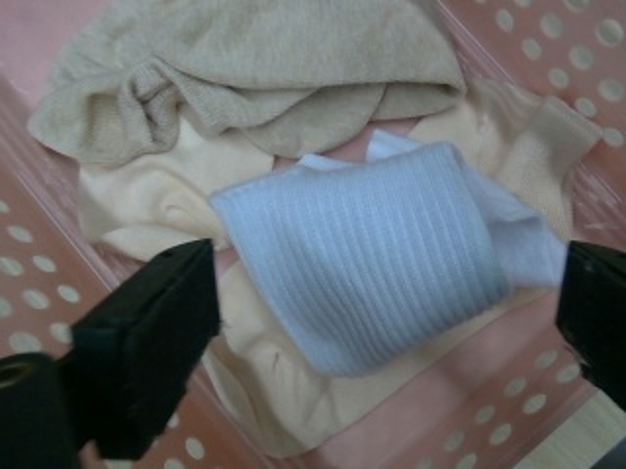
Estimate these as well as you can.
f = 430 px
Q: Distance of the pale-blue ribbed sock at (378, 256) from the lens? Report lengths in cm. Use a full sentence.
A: In camera coordinates, the pale-blue ribbed sock at (378, 256) has a depth of 11.5 cm.
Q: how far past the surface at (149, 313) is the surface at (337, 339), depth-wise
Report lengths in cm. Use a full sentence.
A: Measured from the camera, the surface at (337, 339) sits behind the surface at (149, 313) by 6.2 cm.
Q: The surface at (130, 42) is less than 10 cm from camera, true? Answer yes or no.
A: No.
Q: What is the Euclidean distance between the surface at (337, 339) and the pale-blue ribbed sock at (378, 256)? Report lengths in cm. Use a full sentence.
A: The direct distance between the surface at (337, 339) and the pale-blue ribbed sock at (378, 256) works out to 3.2 cm.
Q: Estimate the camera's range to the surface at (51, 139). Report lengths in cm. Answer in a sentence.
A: The camera's distance to the surface at (51, 139) comes out to 18.3 cm.
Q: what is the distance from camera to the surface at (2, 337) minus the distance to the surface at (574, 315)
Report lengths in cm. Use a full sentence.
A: The surface at (2, 337) is farther from the camera than the surface at (574, 315) by 5.0 cm.
